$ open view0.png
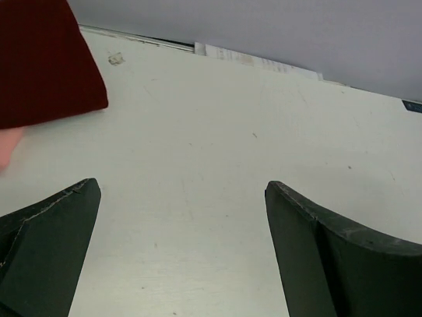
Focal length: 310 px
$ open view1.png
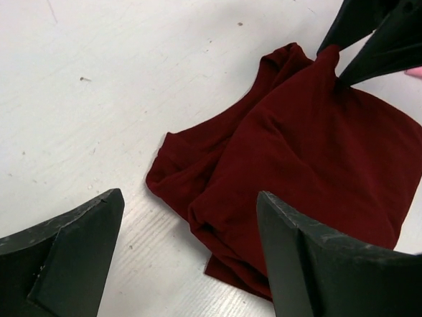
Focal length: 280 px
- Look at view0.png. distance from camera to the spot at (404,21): 62.8 cm
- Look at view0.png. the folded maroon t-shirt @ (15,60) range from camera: 37.1 cm
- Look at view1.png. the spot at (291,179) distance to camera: 25.0 cm
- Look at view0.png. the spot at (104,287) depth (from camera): 33.8 cm
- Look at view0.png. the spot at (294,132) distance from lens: 58.3 cm
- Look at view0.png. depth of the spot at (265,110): 58.0 cm
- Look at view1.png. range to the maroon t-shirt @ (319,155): 28.4 cm
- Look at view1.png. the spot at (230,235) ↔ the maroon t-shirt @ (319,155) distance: 13.2 cm
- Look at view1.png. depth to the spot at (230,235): 21.2 cm
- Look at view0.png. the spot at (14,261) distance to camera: 7.9 cm
